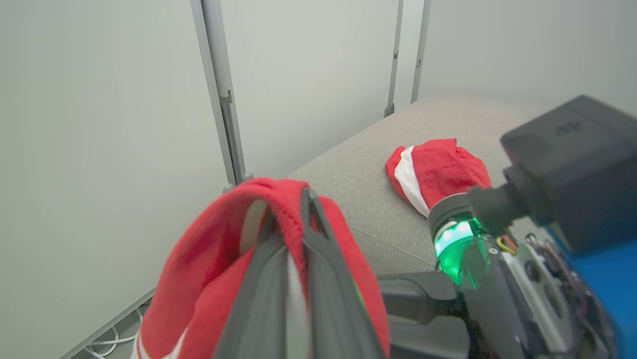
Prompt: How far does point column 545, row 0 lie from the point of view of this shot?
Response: around 102.7 cm

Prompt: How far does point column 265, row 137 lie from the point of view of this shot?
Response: around 88.9 cm

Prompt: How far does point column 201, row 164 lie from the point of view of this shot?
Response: around 71.4 cm

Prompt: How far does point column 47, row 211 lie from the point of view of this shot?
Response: around 45.7 cm

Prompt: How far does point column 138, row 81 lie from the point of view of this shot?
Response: around 53.1 cm

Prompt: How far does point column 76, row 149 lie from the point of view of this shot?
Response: around 47.3 cm

